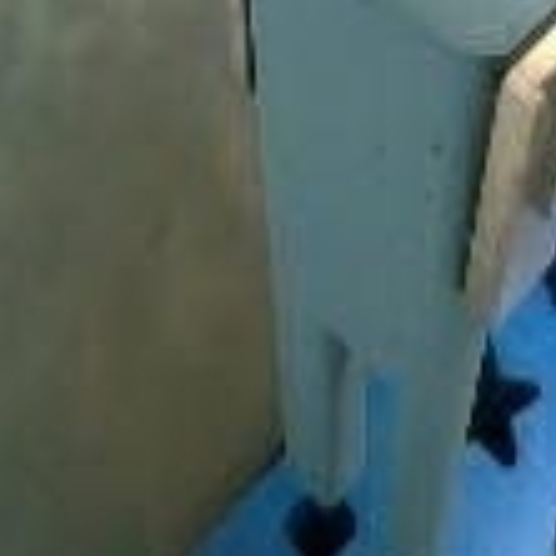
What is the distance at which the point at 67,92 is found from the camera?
311 mm

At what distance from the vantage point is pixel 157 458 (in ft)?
1.070

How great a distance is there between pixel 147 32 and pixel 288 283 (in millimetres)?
168

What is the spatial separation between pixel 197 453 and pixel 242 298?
0.176 feet

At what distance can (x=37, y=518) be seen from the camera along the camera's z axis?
0.304 meters

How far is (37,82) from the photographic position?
1.002 ft

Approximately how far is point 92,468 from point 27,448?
26mm

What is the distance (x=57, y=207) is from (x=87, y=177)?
1.5cm

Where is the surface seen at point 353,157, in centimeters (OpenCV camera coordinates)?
(1.4, -1.6, 14.3)

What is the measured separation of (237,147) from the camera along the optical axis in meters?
0.344

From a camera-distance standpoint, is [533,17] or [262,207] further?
[262,207]

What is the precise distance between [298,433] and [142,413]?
0.382 ft

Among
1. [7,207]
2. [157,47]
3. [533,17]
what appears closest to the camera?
[533,17]

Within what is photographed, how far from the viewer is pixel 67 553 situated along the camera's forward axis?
1.014 feet

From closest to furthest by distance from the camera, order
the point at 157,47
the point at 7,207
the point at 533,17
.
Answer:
1. the point at 533,17
2. the point at 7,207
3. the point at 157,47

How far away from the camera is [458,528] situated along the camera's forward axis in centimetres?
27.8

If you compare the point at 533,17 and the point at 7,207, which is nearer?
the point at 533,17

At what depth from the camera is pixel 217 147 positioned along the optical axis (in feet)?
1.115

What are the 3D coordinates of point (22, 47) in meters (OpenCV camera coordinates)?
(-0.095, -0.065, 0.303)

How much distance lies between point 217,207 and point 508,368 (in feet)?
0.430

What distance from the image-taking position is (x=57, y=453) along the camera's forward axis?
1.009 ft

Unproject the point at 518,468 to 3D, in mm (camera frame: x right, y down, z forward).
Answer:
(90, 53, 285)

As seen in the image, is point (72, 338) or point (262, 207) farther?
point (262, 207)
